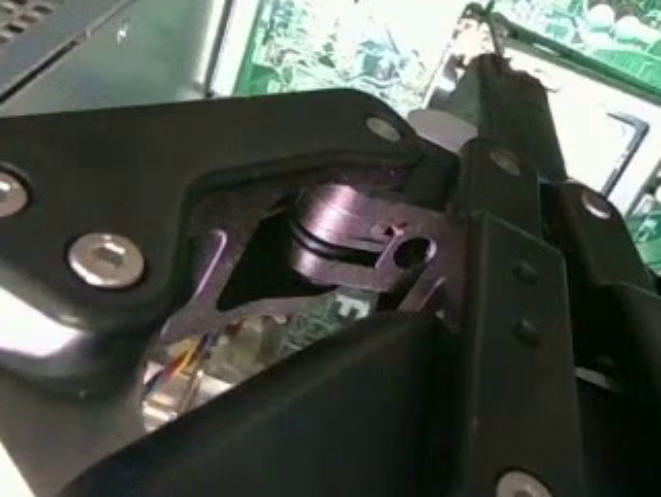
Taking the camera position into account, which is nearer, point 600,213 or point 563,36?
point 600,213

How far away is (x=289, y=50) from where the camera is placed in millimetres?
220

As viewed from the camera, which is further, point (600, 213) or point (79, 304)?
point (600, 213)

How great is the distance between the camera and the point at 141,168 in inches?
3.41

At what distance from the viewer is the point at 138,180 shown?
85 mm

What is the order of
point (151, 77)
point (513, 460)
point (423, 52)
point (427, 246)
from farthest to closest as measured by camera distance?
point (423, 52), point (151, 77), point (427, 246), point (513, 460)

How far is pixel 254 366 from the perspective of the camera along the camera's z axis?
0.880 feet

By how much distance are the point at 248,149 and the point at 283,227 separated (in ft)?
0.064

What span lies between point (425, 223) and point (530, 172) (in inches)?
0.78

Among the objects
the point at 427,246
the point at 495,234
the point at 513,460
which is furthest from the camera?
the point at 427,246

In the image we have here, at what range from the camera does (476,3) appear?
199 millimetres

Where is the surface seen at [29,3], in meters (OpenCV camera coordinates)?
(-0.050, -0.041, 0.139)

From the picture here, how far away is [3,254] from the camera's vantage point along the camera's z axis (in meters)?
0.071

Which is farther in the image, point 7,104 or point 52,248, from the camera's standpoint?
point 7,104

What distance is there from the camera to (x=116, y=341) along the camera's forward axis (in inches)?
2.81

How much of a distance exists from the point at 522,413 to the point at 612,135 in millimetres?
152

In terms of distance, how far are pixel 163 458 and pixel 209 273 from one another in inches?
1.42

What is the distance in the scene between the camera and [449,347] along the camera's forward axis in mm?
83

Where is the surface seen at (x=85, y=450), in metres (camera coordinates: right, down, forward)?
(-0.020, 0.016, 0.071)

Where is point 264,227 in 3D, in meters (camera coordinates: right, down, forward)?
(-0.009, -0.003, 0.115)

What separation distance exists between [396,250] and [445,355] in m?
0.035

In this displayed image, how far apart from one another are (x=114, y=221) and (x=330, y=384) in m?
0.025

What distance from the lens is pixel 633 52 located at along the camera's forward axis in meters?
0.197
